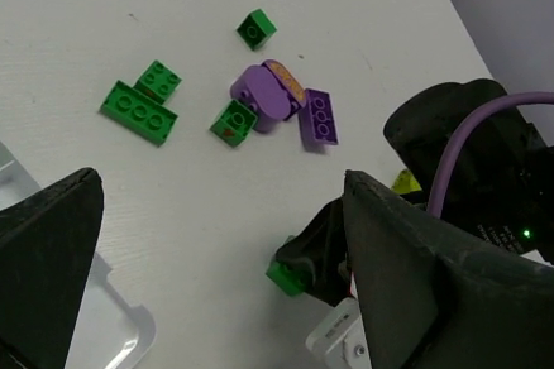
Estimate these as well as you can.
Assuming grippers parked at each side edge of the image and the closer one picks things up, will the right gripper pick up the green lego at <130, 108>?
No.
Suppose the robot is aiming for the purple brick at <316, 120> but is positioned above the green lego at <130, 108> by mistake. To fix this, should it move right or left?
Right.
